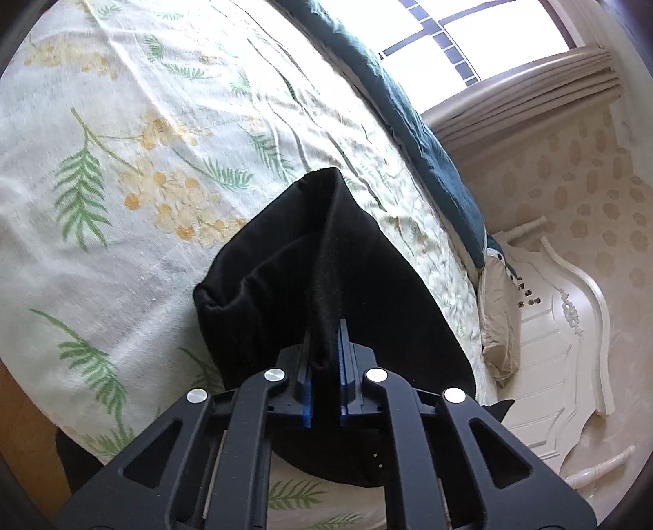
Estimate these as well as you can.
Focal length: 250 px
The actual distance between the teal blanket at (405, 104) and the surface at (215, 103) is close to 75.0 cm.
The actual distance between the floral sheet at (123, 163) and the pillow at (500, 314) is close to 104.5 cm.
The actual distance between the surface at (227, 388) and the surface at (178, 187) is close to 10.6 cm.
